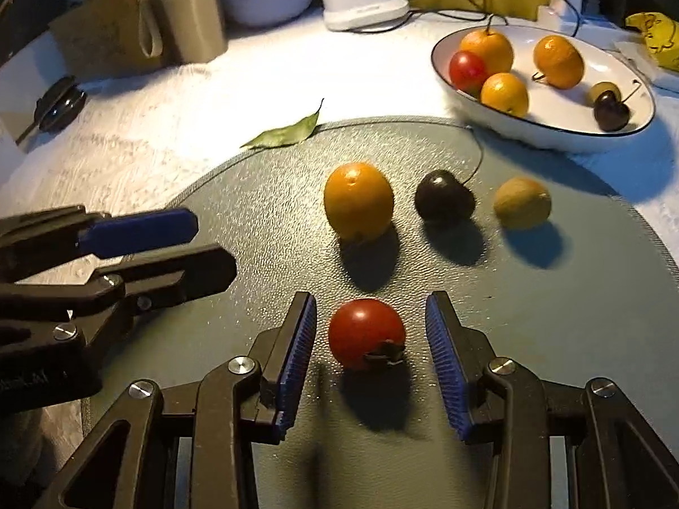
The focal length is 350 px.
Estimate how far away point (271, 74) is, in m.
0.305
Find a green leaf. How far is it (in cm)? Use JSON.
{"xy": [297, 132], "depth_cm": 22.9}
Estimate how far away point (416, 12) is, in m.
0.383
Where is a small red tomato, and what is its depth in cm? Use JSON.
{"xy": [366, 335], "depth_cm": 10.9}
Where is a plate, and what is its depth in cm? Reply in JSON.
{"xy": [566, 121], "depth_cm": 21.1}
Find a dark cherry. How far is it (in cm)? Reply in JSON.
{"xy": [441, 198], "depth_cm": 15.3}
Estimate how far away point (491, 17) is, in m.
0.390
